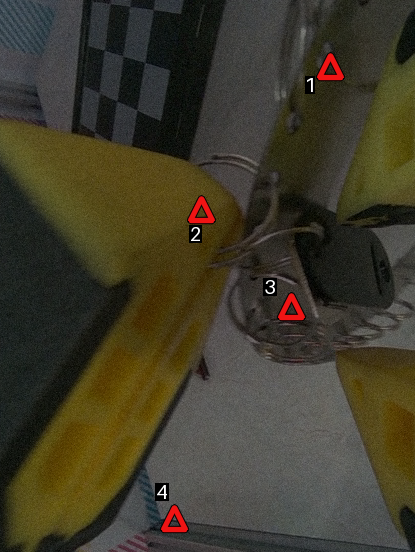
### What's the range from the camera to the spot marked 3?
around 9.4 centimeters

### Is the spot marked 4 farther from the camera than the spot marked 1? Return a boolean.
true

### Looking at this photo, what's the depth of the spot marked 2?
around 6.2 centimeters

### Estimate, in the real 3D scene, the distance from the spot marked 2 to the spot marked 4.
around 52.3 centimeters

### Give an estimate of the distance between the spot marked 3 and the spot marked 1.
around 5.2 centimeters

